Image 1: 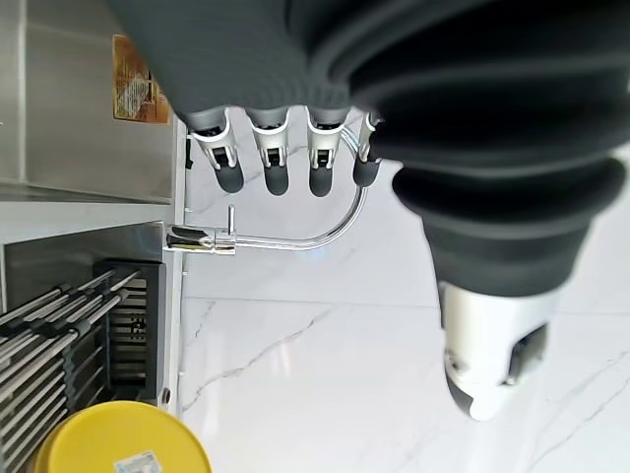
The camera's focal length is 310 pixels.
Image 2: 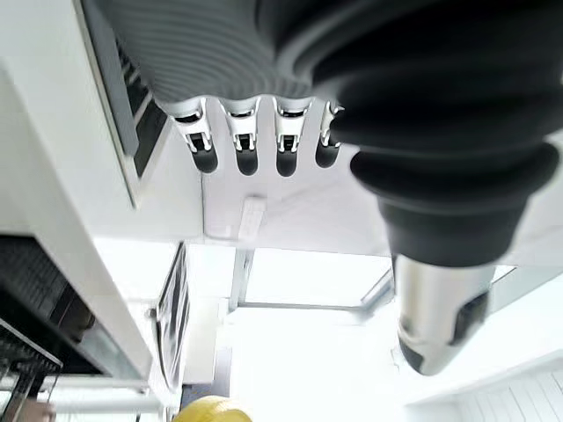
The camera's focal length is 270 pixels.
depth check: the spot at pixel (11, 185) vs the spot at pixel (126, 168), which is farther It's the spot at pixel (126, 168).
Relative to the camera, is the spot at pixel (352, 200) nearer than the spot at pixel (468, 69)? No
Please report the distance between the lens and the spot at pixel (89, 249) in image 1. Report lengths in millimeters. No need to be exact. I'd estimate 394 millimeters.
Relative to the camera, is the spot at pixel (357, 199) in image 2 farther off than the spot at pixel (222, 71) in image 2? Yes
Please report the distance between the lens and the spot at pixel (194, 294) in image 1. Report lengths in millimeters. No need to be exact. About 583 millimeters from the camera.
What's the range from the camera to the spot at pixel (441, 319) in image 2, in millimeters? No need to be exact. Estimated at 71 millimeters.
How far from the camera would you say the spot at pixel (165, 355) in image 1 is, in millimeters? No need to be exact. Its depth is about 477 millimeters.
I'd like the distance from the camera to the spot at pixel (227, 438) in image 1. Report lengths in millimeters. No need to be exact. Estimated at 641 millimeters.
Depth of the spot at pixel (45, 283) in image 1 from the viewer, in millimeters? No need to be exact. About 390 millimeters from the camera.
